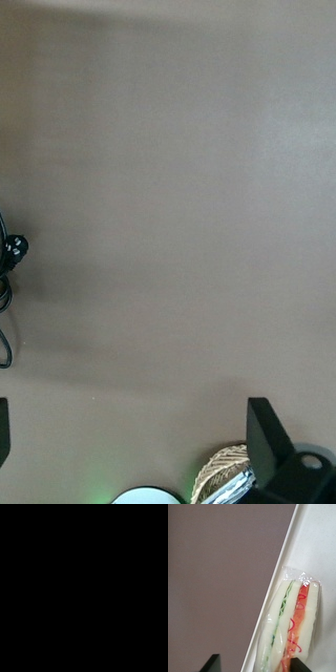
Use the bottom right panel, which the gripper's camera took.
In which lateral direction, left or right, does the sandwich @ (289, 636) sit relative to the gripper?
Going by the photo, right.

